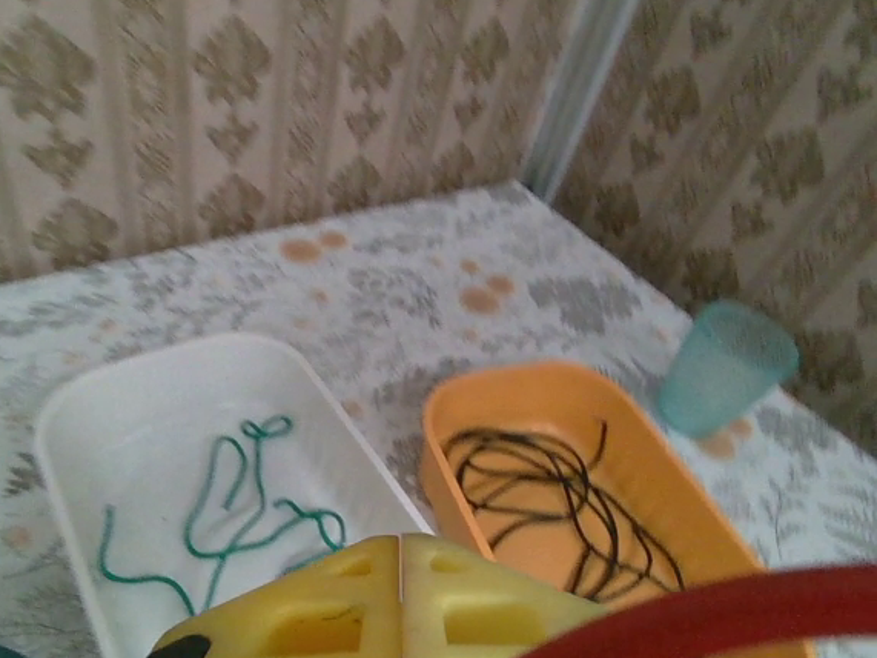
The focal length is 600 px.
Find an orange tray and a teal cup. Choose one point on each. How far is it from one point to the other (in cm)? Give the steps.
Orange tray: pixel (447, 423), depth ~ 42.7 cm
Teal cup: pixel (724, 369), depth ~ 44.6 cm
Difference in the image plane ~ 21.3 cm
Depth difference = 44.6 - 42.7 = 1.9 cm
Total distance = sqrt(difference in the image plane**2 + depth difference**2) = sqrt(21.3**2 + 1.9**2) = 21.4 cm
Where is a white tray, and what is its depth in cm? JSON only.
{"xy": [63, 423], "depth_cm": 33.9}
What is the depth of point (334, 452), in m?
0.384
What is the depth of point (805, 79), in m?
0.537
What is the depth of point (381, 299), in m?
0.557
